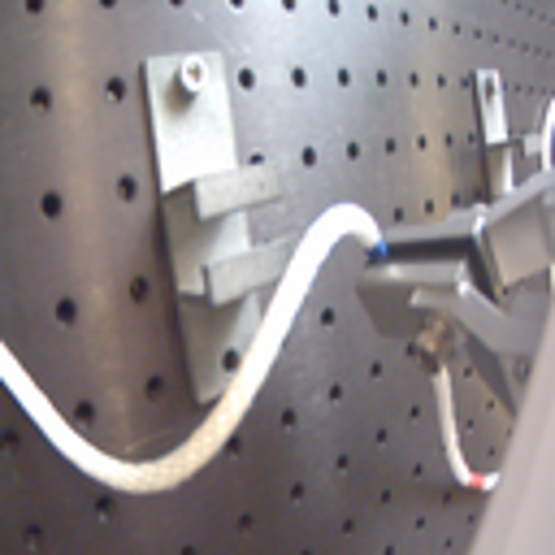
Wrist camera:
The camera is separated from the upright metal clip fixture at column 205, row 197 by 12.1 cm.
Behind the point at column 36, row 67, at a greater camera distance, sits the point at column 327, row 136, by 6.4 cm.
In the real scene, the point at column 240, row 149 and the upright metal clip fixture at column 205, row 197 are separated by 4.2 cm, point to point.
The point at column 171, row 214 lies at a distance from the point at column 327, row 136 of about 7.3 cm.
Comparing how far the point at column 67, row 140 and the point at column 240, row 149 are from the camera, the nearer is the point at column 67, row 140.
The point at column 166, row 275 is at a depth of 14.4 cm.
